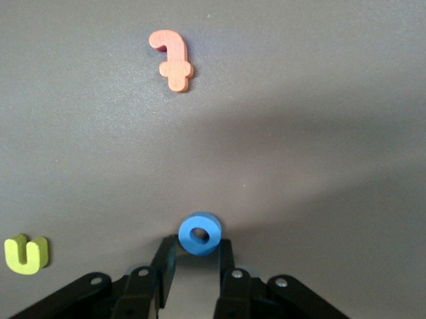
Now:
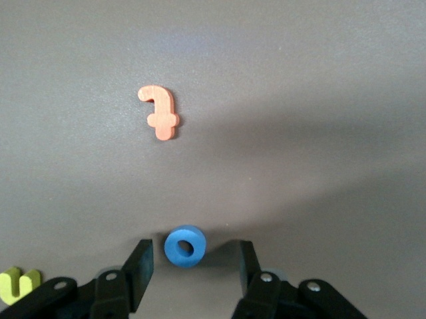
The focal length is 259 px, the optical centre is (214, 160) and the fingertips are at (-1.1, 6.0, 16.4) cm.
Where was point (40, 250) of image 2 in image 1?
[46, 216]
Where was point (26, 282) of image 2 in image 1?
[34, 249]
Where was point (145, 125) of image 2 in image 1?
[157, 78]
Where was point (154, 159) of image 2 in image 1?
[166, 115]
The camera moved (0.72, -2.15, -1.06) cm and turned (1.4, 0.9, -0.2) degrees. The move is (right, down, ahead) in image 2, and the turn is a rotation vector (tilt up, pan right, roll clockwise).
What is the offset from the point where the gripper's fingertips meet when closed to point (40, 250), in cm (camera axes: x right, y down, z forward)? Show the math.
Match in image 1: (46, 216)
Lens distortion: small
Without the rotation = (46, 216) rotated by (-1.4, -0.9, 0.2) degrees = (39, 223)
Disparity in y = 223 - 250 = -27 px
Pixels from centre = 223 - 160 = 63 px
Depth = (focal length * move down - pixels from centre * move ahead) / disparity = (259 * (-2.15) - 63 * (-1.06)) / (-27) = (-556.85 - (-66.78)) / (-27) = -490.07 / (-27) = 18.2 cm
Right of the camera ~ -12.5 cm
Down from the camera ~ 6.4 cm
Offset = (right, down, depth) - fingertips = (-12.5, 6.4, 18.2) - (-1.1, 6.0, 16.4) = (-11.4, 0.4, 1.8) cm
Between the fingers? no
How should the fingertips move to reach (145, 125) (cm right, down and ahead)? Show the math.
Match in image 1: (157, 78)
Lens distortion: small
Without the rotation = (157, 78) rotated by (-1.4, -0.9, 0.2) degrees = (153, 84)
Disparity in y = 84 - 125 = -41 px
Pixels from centre = 84 - 160 = -76 px
Depth = (focal length * move down - pixels from centre * move ahead) / disparity = (259 * (-2.15) - (-76) * (-1.06)) / (-41) = (-556.85 - 80.56) / (-41) = -637.41 / (-41) = 15.5 cm
Right of the camera = (x - centre x) * depth / focal length = (145 - 214) * 15.5 / 259 = -4.1 cm
Down from the camera = (y - centre y) * depth / focal length = (125 - 160) * 15.5 / 259 = -2.1 cm
Offset = (right, down, depth) - fingertips = (-4.1, -2.1, 15.5) - (-1.1, 6.0, 16.4) = (-3.0, -8.1, -0.9) cm
Between the fingers? no
